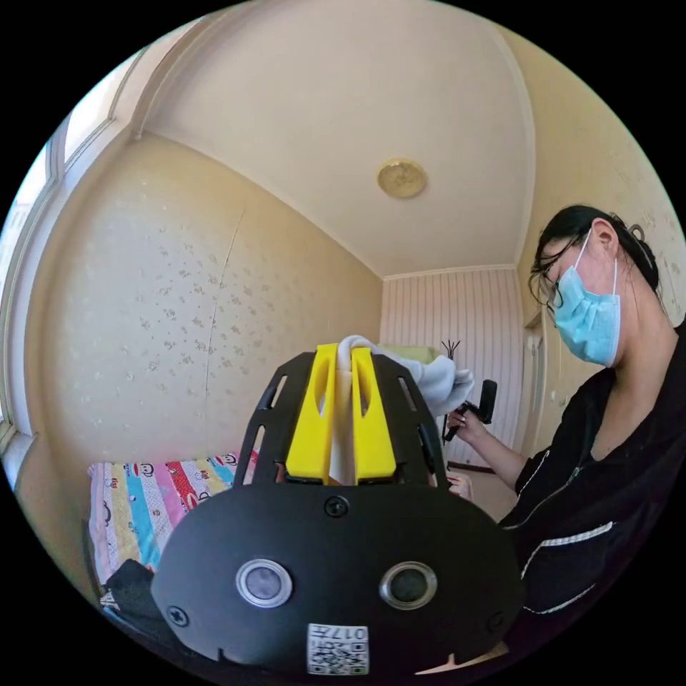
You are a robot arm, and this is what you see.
What's the as-the-crow-flies distance from the point at [255, 296] to the point at [501, 437]? Measure in meters. Leave out the unit.
3.17
which is nearer, the point at [255, 296] or the point at [501, 437]
point at [255, 296]
Quick check: how far is the point at [276, 321] from the point at [439, 248]? Measure in meters. Leave out the unit.
2.16
Tell me the distance between the point at [503, 212] and the point at [334, 219]. Measure in meters. Leave out the unit.
1.82
From the viewpoint of this shot, is the point at [276, 321] under 2.5 metres away?
yes
the camera and the point at [334, 219] more than 3.7 metres apart?
no
